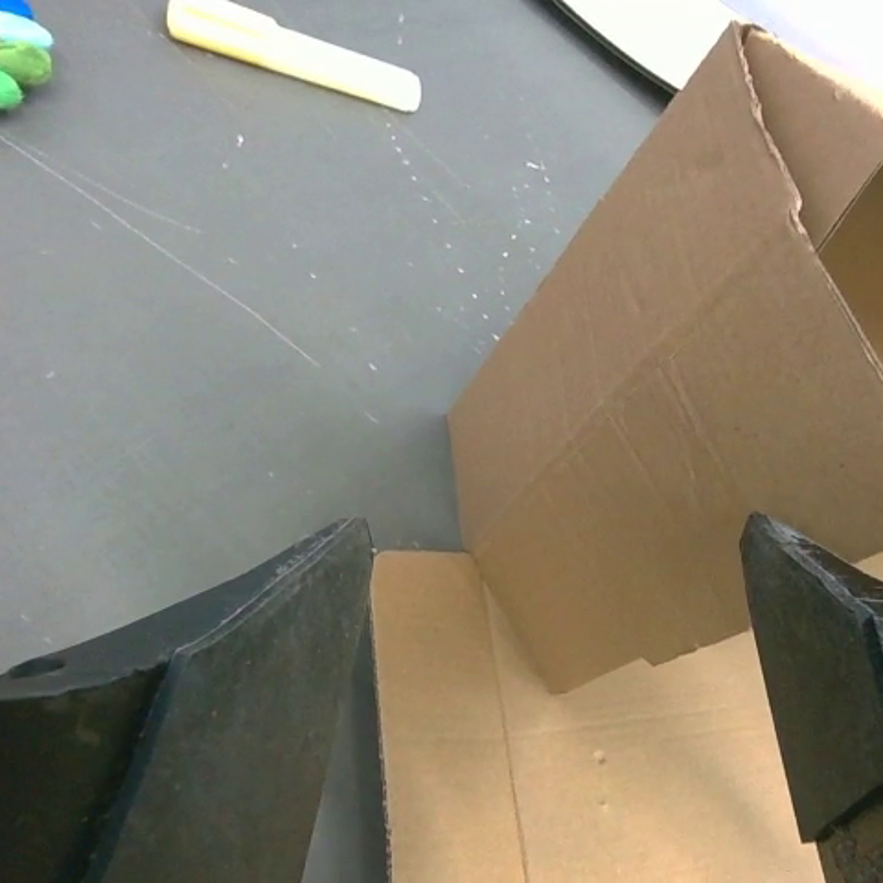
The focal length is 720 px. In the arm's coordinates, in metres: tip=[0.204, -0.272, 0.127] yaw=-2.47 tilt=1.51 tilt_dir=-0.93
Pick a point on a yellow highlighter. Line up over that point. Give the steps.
Yellow highlighter: pixel (217, 26)
Going straight down, the gripper lands at: (397, 686)
Error right in the picture ≈ -0.132 m
Error up in the picture ≈ 0.273 m
Picture right, in the arm's axes = (cos(yaw), sin(yaw)) = (cos(-2.47), sin(-2.47)) = (-0.783, -0.622)
Picture up, in the arm's axes = (-sin(yaw), cos(yaw)) = (0.622, -0.783)
Move = error right × picture right + error up × picture up = -0.132 × (-0.783, -0.622) + 0.273 × (0.622, -0.783) = (0.273, -0.132) m
New position = tip + move = (0.204, -0.272) + (0.273, -0.132) = (0.477, -0.404) m
Distance to move = √(0.273² + (-0.132)²) = 0.303 m
Lined up to begin with (within 0.02 m)? 0.303 ≥ 0.02, so no
